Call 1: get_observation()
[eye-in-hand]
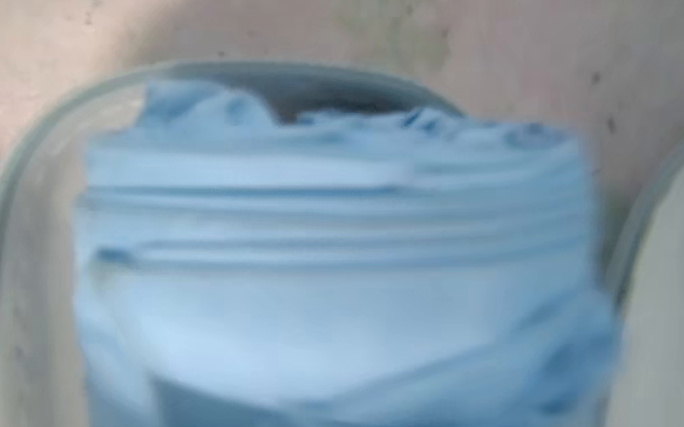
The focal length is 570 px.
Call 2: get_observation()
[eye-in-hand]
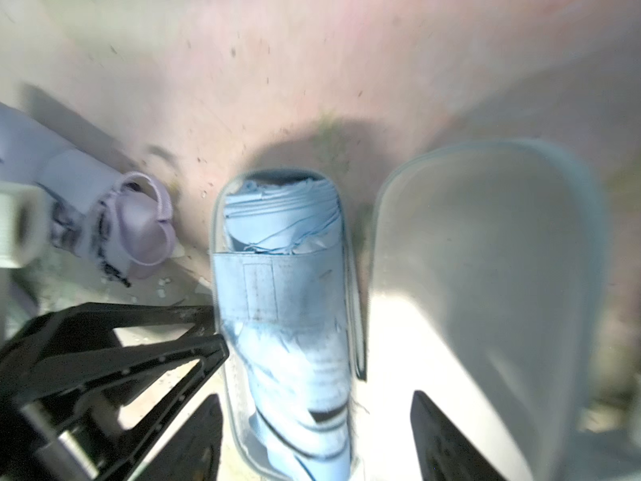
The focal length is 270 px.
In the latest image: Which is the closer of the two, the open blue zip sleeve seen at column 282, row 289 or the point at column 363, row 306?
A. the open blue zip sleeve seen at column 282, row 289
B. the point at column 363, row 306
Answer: A
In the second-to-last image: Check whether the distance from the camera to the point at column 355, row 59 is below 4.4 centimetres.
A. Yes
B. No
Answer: B
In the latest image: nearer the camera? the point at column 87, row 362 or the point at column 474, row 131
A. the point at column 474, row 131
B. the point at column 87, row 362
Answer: B
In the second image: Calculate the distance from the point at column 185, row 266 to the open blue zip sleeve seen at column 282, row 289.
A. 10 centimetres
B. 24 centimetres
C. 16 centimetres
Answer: A
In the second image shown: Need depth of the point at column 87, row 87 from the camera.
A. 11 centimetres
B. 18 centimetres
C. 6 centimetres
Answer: B
